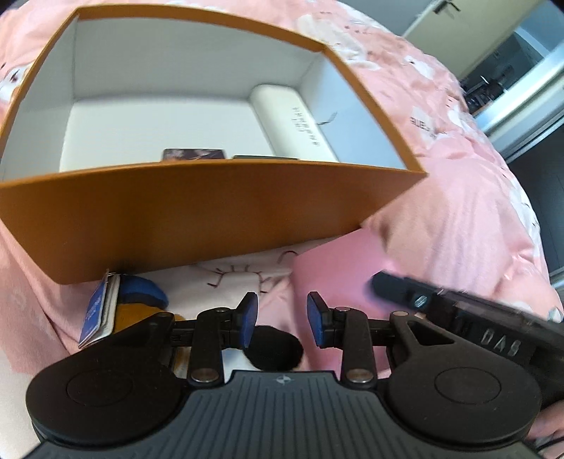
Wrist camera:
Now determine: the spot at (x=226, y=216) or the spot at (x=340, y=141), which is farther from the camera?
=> the spot at (x=340, y=141)
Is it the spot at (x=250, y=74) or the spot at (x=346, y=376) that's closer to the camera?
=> the spot at (x=346, y=376)
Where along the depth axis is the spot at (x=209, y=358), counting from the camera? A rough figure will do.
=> 0.07 metres
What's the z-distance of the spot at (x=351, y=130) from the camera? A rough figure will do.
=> 0.29 metres
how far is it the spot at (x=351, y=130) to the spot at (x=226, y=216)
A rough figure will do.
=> 0.21 metres
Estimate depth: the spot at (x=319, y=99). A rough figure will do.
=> 0.32 metres
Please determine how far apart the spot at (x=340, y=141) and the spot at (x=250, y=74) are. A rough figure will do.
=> 0.14 metres
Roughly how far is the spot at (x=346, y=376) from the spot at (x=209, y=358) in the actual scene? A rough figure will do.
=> 0.04 metres
